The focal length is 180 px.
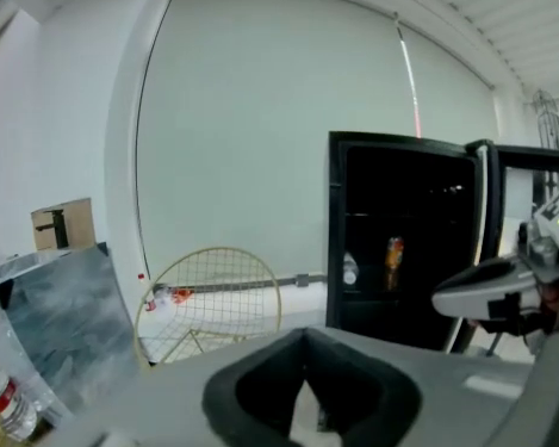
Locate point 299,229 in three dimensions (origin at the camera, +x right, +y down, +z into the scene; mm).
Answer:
(110, 32, 974)

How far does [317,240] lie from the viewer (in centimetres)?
99.2

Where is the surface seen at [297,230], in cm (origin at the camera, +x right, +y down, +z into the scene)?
(9.7, 3.8, 97.3)

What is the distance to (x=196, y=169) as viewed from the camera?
0.872 meters

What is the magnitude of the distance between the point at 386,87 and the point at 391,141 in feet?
3.436

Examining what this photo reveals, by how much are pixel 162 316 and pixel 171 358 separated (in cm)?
26.4

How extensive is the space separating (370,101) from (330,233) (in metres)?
1.042

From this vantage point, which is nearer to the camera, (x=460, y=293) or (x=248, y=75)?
(x=460, y=293)

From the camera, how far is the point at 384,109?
3.026 ft

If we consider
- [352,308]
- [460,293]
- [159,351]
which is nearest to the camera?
[460,293]

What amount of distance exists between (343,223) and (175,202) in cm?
86.1

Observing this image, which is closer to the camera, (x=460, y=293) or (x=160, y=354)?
(x=460, y=293)

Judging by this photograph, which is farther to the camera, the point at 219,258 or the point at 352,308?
the point at 219,258

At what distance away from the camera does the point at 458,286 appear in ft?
0.385

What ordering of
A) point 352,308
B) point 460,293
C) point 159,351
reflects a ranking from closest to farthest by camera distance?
point 460,293 < point 352,308 < point 159,351

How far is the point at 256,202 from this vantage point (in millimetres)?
929

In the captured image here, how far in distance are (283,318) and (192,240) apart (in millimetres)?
616

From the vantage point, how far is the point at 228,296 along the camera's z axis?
96.4 centimetres

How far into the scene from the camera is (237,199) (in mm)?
917

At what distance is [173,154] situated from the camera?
846 mm

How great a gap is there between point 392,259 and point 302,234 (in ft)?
1.663

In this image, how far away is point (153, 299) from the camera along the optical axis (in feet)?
2.556

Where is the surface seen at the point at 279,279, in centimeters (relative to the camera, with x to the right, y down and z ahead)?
(-0.3, 33.1, 103.0)
